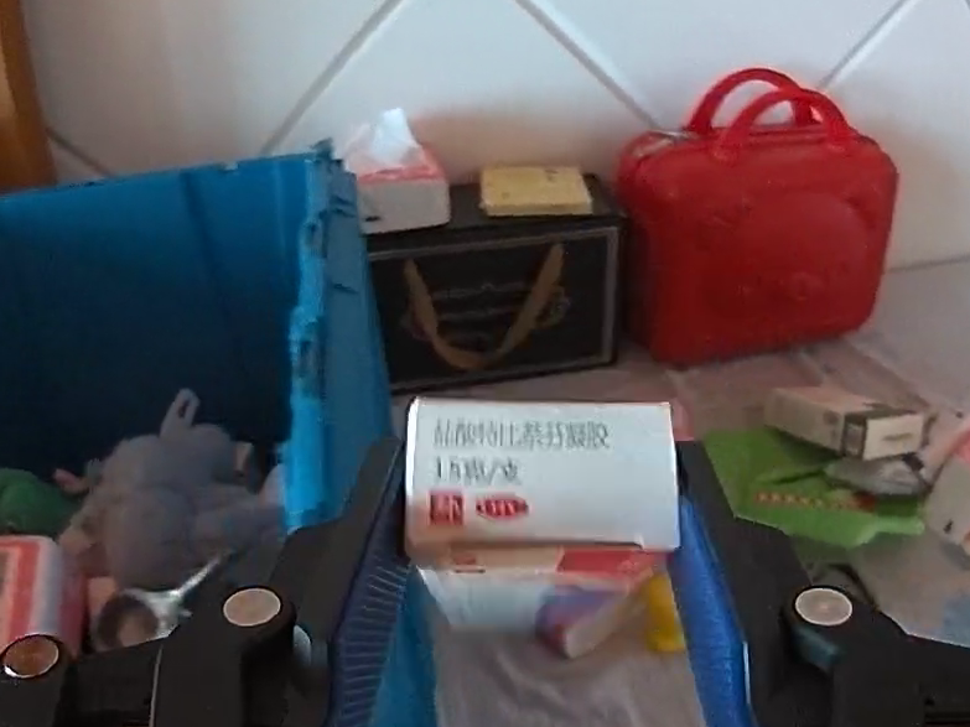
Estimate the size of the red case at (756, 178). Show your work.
True size ≈ 30.1 cm
Opposite edges: (745, 69), (773, 347)
Size in the image = √((773 − 745)² + (347 − 69)²) = 279 px
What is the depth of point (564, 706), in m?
0.463
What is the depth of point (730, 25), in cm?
79.1
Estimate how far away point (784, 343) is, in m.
0.814
